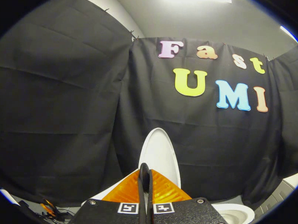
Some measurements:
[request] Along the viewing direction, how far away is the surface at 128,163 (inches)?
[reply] 39.8 inches
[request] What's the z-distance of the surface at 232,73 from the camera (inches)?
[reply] 37.0 inches
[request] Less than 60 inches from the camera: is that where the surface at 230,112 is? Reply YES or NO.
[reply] YES
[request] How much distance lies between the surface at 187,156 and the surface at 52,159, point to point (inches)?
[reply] 40.2 inches
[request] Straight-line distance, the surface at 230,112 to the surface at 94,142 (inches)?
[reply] 46.1 inches
